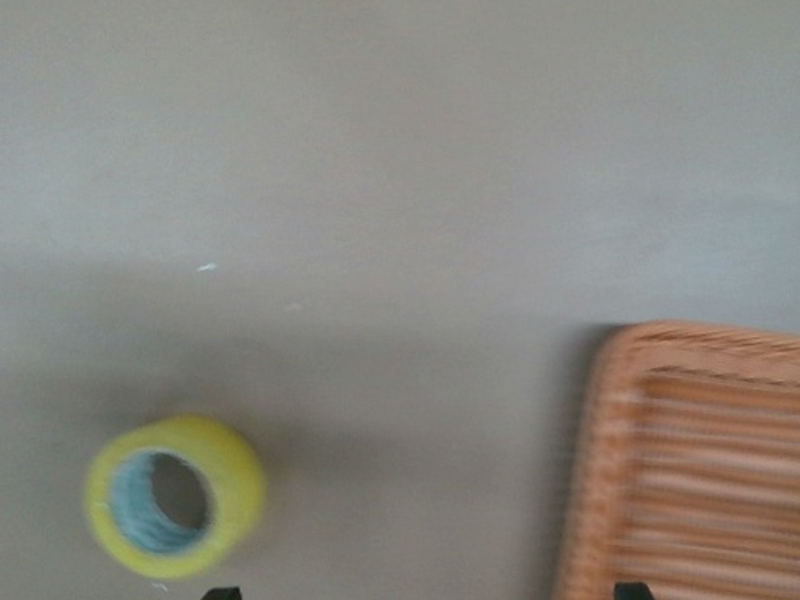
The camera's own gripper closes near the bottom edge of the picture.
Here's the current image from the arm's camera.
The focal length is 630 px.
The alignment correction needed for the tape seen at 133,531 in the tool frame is 23 cm to the left and 9 cm down.
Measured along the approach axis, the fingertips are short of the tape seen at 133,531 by 28 cm.
